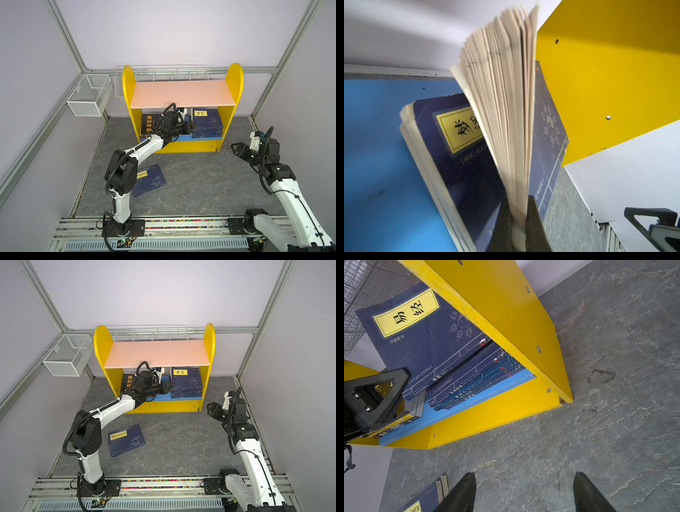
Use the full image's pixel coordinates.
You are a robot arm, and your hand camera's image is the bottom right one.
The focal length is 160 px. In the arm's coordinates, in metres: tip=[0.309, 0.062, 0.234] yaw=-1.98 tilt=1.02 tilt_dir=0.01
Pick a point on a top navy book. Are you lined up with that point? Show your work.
Top navy book: pixel (420, 332)
Going straight down, the gripper lands at: (598, 472)
Offset right in the image ≈ -0.162 m
Offset up in the image ≈ 0.173 m
Image right, in the arm's axes = (cos(yaw), sin(yaw)) = (cos(-1.98), sin(-1.98)) = (-0.398, -0.917)
Image up, in the arm's axes = (-sin(yaw), cos(yaw)) = (0.917, -0.398)
Move = offset right * image right + offset up * image up = -0.162 * (-0.398, -0.917) + 0.173 * (0.917, -0.398) = (0.223, 0.080) m
Target = tip + move = (0.309, 0.062) + (0.223, 0.080) = (0.532, 0.142) m
Length of the move = sqrt(0.223^2 + 0.080^2) = 0.237 m
Lined up (within 0.02 m)? 0.237 >= 0.02, so no
